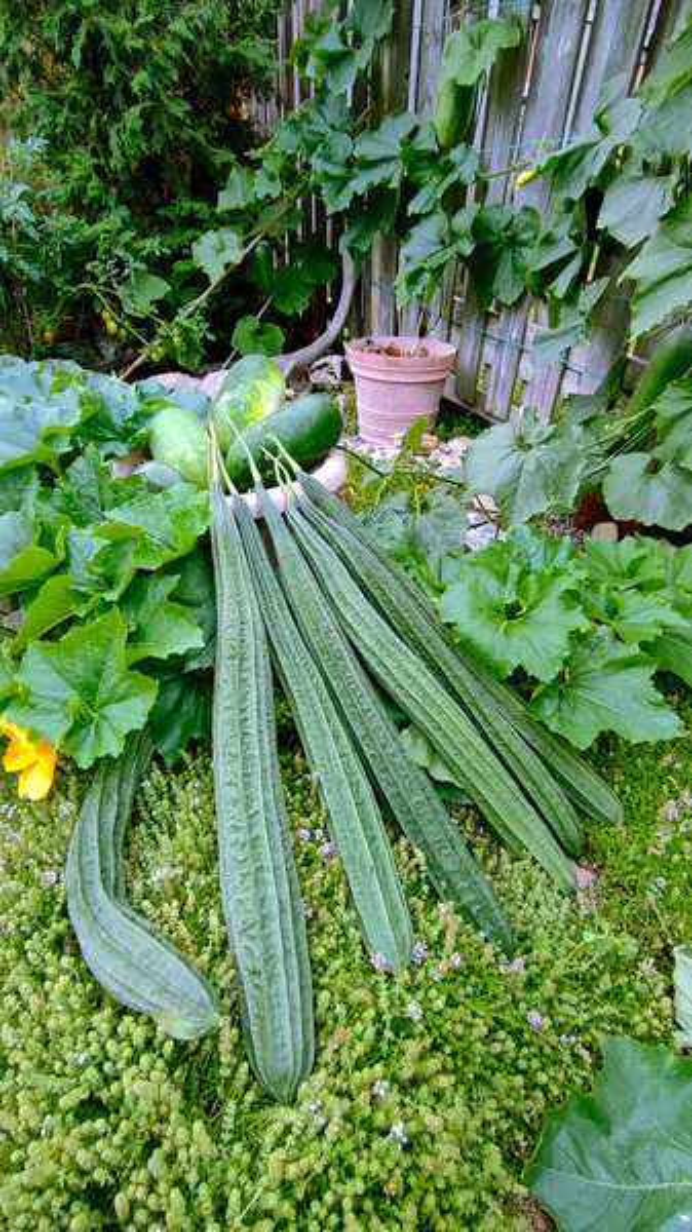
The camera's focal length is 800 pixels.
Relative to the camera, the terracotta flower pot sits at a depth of 168 centimeters.
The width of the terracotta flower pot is 25 centimeters.
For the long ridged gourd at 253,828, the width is 6 centimeters.
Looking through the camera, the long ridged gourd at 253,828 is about 74 centimeters away.
